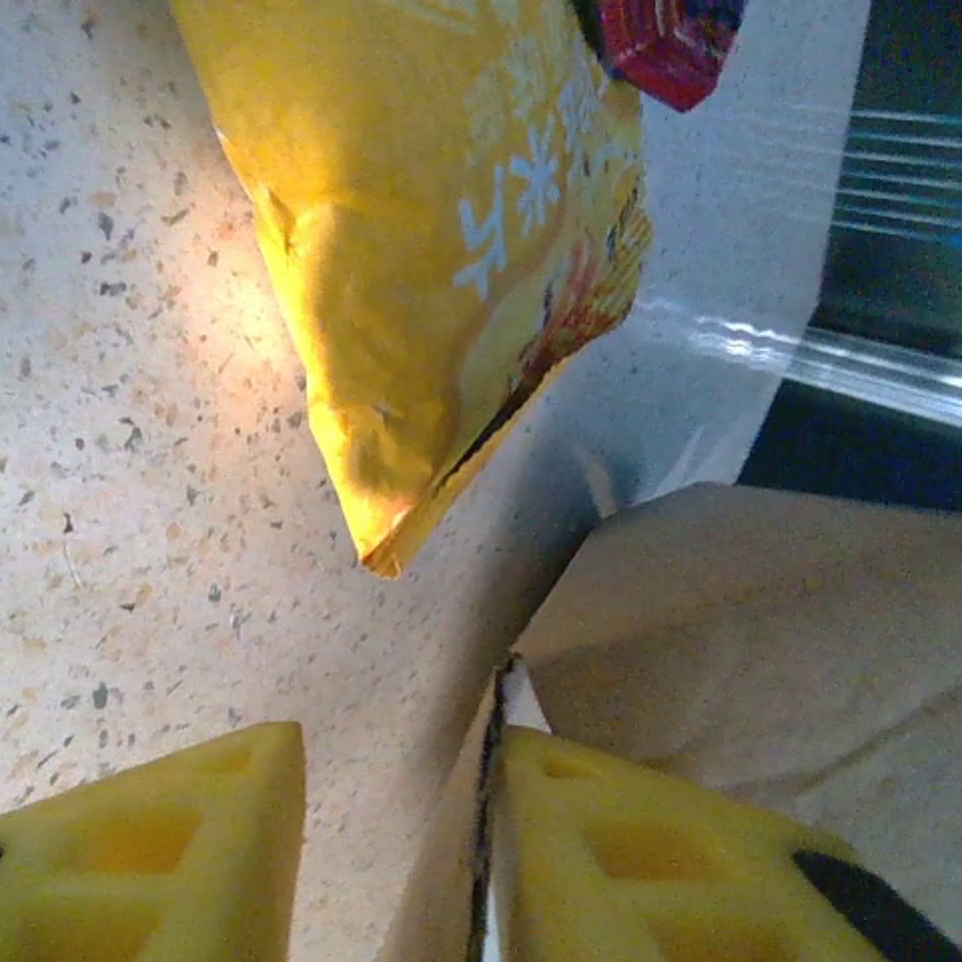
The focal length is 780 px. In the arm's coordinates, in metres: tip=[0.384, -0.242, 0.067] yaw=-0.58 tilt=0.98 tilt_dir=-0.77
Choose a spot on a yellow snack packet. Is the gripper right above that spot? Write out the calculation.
Yellow snack packet: at (423, 223)
Spot straight below the gripper: (97, 583)
Offset right in the picture ≈ 0.044 m
Offset up in the picture ≈ 0.048 m
Picture right, in the arm's axes = (cos(yaw), sin(yaw)) = (cos(-0.58), sin(-0.58)) = (0.836, -0.548)
Picture up, in the arm's axes = (-sin(yaw), cos(yaw)) = (0.548, 0.836)
Move = offset right * picture right + offset up * picture up = 0.044 * (0.836, -0.548) + 0.048 * (0.548, 0.836) = (0.063, 0.016) m
Goal = tip + move = (0.384, -0.242) + (0.063, 0.016) = (0.447, -0.226) m
Length of the move = sqrt(0.063^2 + 0.016^2) = 0.065 m
Lined up (within 0.02 m)? 0.065 >= 0.02, so no
